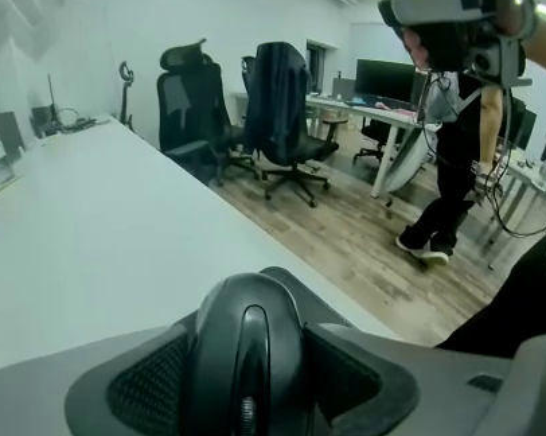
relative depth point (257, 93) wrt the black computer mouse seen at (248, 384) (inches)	46
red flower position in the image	Can't see any red flower.
